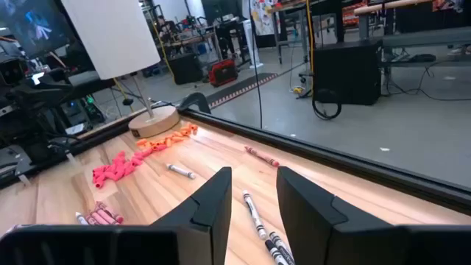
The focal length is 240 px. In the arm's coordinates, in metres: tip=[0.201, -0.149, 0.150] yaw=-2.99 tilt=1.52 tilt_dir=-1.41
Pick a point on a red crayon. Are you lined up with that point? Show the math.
Red crayon: at (251, 150)
Going straight down, the gripper lands: below the picture
Offset right in the picture ≈ -0.012 m
Offset up in the picture ≈ 0.299 m
Picture right, in the arm's axes = (cos(yaw), sin(yaw)) = (cos(-2.99), sin(-2.99)) = (-0.989, -0.151)
Picture up, in the arm's axes = (-sin(yaw), cos(yaw)) = (0.151, -0.989)
Move = offset right × picture right + offset up × picture up = -0.012 × (-0.989, -0.151) + 0.299 × (0.151, -0.989) = (0.057, -0.294) m
Target = tip + move = (0.201, -0.149) + (0.057, -0.294) = (0.258, -0.443) m
Distance to move = √(0.057² + (-0.294)²) = 0.299 m
Lined up (within 0.02 m)? 0.299 ≥ 0.02, so no
